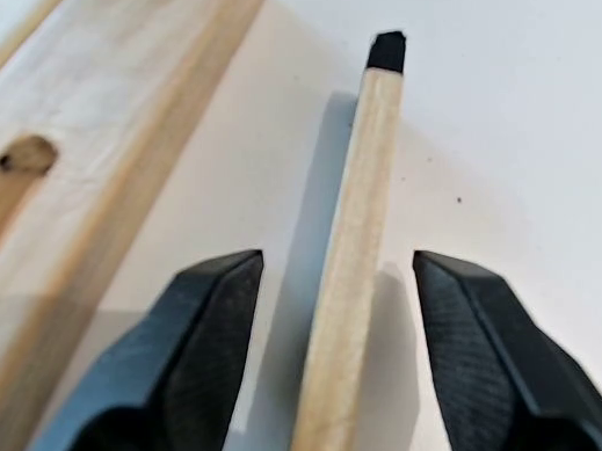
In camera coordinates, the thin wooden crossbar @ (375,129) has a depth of 3.8 inches.
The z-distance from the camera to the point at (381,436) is 3.1 inches.
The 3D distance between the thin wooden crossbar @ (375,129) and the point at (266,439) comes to 3.3 inches.
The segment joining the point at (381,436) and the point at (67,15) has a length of 5.1 inches.
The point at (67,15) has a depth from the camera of 3.8 inches.
